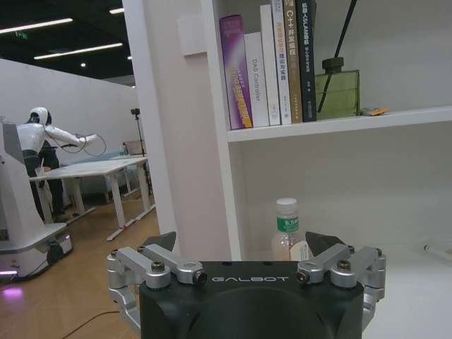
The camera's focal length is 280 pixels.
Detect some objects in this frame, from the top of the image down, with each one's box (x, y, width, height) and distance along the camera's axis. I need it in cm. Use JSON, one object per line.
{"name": "white book", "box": [271, 0, 21, 124], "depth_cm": 48.4}
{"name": "brown book", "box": [284, 0, 18, 124], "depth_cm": 49.7}
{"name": "black book", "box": [296, 0, 20, 122], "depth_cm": 49.9}
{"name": "white book", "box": [261, 5, 19, 121], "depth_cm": 48.8}
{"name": "purple book", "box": [220, 15, 33, 114], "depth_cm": 50.3}
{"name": "white book", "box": [244, 32, 25, 95], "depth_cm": 50.1}
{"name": "green glass bottle", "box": [315, 57, 45, 63], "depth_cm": 55.5}
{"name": "white robot", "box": [0, 107, 97, 171], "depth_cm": 225.6}
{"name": "white table", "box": [30, 157, 125, 84], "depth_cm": 308.5}
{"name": "clear plastic bottle", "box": [271, 198, 38, 63], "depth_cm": 51.9}

